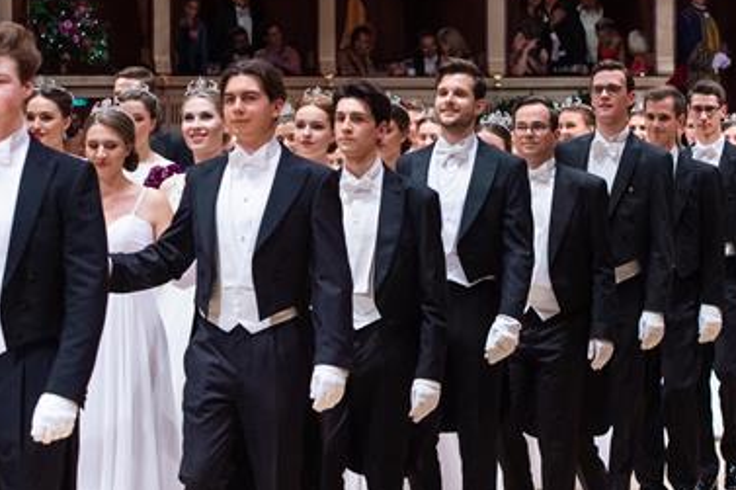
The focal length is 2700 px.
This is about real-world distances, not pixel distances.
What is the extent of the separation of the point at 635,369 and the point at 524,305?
4.98 feet

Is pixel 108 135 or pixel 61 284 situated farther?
pixel 108 135

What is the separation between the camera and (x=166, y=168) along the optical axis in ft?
33.0

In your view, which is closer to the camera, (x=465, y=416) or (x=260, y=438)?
(x=260, y=438)

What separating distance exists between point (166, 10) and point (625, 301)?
15.7m

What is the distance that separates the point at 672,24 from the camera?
2748 centimetres

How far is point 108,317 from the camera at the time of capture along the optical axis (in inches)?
367

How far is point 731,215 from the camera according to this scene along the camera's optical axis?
12.6m

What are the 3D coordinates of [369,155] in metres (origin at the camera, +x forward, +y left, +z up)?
(9.15, -0.01, 0.30)

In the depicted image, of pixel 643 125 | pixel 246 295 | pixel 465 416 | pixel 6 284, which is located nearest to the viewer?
pixel 6 284

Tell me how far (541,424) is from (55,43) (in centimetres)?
1527

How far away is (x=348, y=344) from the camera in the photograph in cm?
812

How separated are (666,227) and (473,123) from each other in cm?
151

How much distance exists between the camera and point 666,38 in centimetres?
2739

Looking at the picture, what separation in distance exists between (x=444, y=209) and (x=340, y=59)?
17.2 m

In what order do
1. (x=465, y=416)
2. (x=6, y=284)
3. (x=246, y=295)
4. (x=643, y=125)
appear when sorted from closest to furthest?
(x=6, y=284) < (x=246, y=295) < (x=465, y=416) < (x=643, y=125)

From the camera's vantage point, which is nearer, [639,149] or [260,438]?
[260,438]

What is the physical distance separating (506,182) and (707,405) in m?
3.08

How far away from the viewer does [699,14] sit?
2647 cm

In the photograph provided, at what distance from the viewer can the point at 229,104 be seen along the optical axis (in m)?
8.10

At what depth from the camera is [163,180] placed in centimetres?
992

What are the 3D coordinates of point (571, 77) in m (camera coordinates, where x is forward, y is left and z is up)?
(26.62, -2.00, 1.66)

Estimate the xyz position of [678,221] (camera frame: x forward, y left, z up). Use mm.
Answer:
(12008, -1382, 104)
